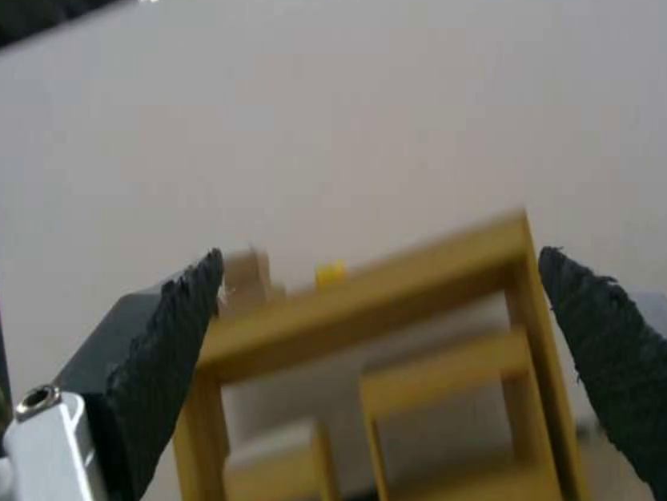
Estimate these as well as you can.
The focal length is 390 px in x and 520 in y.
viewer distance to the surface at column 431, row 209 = 1.84 m
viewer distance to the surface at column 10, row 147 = 2.11 m
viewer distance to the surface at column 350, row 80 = 1.92 m
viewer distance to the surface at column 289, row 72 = 1.96 m
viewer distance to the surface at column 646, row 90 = 1.74 m
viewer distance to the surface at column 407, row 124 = 1.88 m
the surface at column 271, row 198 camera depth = 1.94 m
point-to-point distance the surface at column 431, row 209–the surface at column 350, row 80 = 0.62 m
